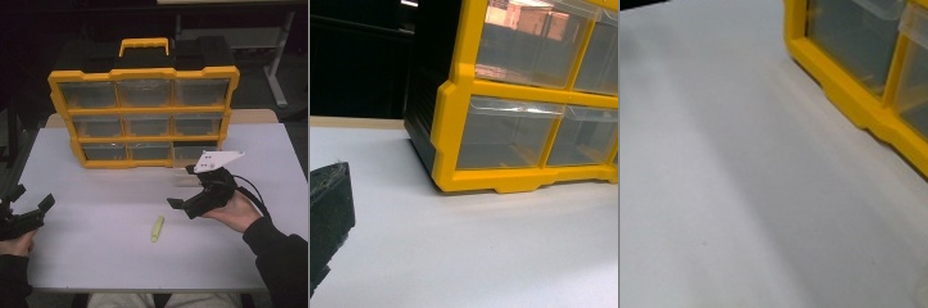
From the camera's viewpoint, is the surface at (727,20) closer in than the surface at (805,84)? nope
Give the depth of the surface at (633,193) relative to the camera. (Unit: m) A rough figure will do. 0.27
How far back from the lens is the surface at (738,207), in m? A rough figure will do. 0.27
